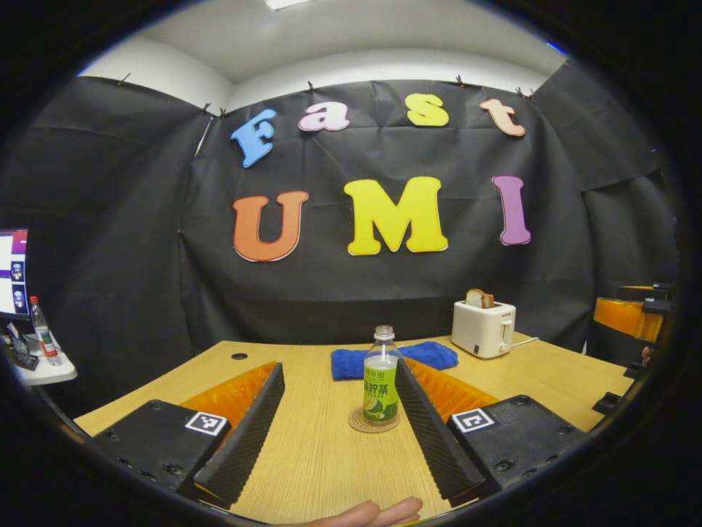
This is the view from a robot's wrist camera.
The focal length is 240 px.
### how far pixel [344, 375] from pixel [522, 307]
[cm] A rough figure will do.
about 70cm

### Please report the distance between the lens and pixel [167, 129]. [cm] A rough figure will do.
about 60cm

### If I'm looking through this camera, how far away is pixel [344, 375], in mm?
about 476mm

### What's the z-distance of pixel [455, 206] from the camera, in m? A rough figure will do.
about 0.71m

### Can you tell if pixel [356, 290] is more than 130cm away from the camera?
no

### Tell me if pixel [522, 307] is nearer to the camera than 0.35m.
no

